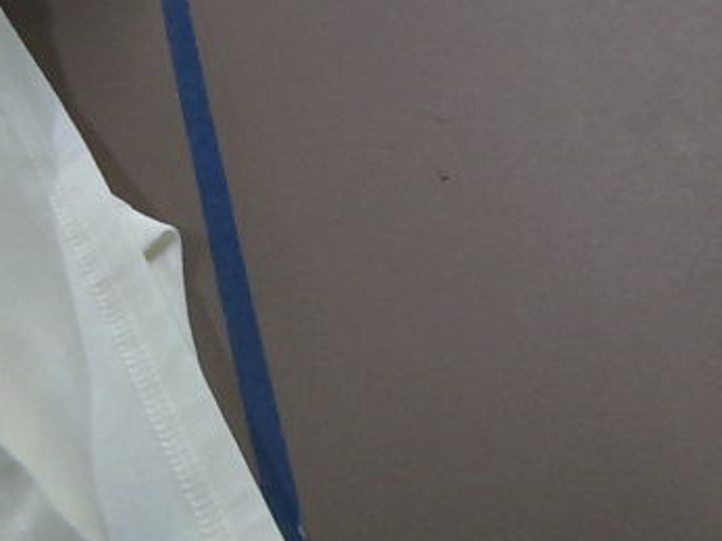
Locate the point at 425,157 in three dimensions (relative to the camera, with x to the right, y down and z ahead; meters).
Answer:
(0.021, -0.036, 0.309)

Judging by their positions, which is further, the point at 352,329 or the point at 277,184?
the point at 277,184

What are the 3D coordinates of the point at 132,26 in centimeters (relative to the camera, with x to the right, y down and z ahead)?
(-8.4, -8.9, 35.8)

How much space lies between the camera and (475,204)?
29.9cm

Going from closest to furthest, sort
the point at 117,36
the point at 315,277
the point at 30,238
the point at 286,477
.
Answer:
the point at 286,477 → the point at 315,277 → the point at 30,238 → the point at 117,36

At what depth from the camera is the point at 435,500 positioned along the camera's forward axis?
26.8 cm

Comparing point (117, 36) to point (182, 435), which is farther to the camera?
point (117, 36)

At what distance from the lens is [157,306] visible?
0.310 metres

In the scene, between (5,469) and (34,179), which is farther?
(34,179)

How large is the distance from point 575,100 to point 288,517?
15.6 centimetres

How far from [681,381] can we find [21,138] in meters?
0.240

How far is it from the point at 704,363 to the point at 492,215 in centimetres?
7.7

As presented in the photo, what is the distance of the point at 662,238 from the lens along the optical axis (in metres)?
0.281

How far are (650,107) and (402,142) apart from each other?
0.079 metres

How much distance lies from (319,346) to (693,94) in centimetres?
13.9

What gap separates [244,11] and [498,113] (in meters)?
0.103

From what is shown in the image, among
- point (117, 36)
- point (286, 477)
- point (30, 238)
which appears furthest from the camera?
point (117, 36)

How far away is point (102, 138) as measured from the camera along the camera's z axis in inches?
13.49

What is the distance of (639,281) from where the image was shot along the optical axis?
10.92 inches

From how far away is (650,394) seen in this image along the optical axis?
26.4cm

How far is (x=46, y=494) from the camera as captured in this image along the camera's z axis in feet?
0.972

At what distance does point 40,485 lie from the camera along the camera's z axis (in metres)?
0.298

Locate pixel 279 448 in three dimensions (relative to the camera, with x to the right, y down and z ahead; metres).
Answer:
(-0.024, 0.053, 0.285)
